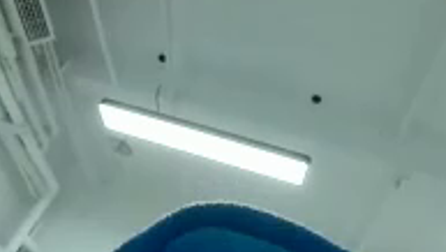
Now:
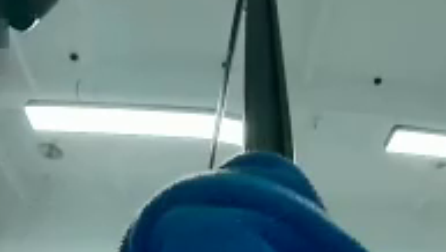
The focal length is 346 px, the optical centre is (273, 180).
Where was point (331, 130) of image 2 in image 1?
[414, 193]
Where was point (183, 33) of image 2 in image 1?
[289, 58]
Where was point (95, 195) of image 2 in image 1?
[168, 191]
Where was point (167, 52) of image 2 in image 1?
[270, 73]
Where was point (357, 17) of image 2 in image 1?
out of view
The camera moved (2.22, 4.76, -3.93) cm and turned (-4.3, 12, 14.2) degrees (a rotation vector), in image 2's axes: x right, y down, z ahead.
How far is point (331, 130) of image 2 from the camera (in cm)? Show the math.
Same point in image 1: (414, 193)
Lens distortion: too large to triangulate
Depth by eye ≈ 246.8 cm
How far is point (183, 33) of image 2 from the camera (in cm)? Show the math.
Same point in image 1: (289, 58)
Lens distortion: too large to triangulate
Depth by eye ≈ 187.0 cm
